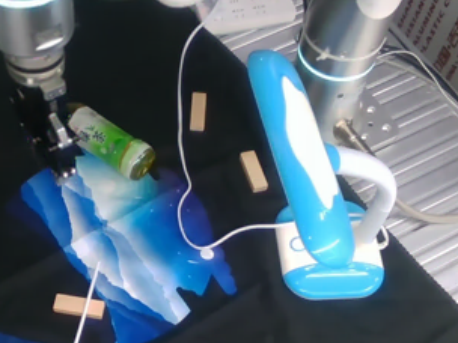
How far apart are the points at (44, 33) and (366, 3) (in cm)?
46.6
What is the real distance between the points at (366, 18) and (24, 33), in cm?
50.5
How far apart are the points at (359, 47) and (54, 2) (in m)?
0.509
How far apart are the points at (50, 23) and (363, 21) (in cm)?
48.0
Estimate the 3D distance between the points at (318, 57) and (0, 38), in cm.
52.8
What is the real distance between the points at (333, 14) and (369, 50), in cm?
9.0
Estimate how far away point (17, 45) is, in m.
0.740
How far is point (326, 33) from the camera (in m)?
1.021
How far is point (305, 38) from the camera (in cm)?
107.4
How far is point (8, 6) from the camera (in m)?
0.709
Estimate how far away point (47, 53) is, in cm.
75.6
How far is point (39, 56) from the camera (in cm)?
75.5
